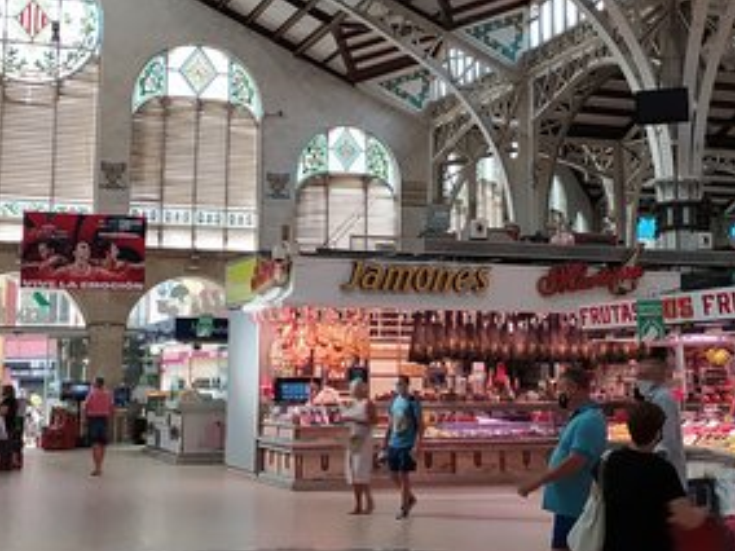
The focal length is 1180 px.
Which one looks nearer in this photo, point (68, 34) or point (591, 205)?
point (68, 34)

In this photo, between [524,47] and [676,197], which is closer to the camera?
[676,197]

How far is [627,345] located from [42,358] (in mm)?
18116

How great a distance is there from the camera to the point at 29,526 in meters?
12.1

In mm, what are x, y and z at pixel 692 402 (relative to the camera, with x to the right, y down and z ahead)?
(4434, 1723, 15949)

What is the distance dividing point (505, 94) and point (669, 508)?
2219 cm

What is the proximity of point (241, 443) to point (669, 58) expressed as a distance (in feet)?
31.0

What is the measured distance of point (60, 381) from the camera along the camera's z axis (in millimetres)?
30195

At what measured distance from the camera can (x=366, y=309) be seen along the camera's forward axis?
1763 centimetres

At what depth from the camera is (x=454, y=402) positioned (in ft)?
57.5

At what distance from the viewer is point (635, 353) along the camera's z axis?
1848cm

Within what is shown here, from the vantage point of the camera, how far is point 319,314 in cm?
1772

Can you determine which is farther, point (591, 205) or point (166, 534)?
point (591, 205)

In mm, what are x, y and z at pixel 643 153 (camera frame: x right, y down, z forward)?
(7465, -3291, 31317)

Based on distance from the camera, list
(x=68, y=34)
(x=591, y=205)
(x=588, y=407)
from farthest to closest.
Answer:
(x=591, y=205)
(x=68, y=34)
(x=588, y=407)

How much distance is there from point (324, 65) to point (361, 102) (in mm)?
1356

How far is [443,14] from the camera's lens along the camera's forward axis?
24.8 meters

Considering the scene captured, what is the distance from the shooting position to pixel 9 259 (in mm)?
28094

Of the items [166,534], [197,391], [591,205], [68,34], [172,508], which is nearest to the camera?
[166,534]

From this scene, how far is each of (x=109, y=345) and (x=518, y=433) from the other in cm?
1409

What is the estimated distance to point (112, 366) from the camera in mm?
28675

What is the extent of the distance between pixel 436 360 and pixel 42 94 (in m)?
15.2

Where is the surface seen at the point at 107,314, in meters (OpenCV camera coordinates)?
(-6.20, 0.90, 28.71)
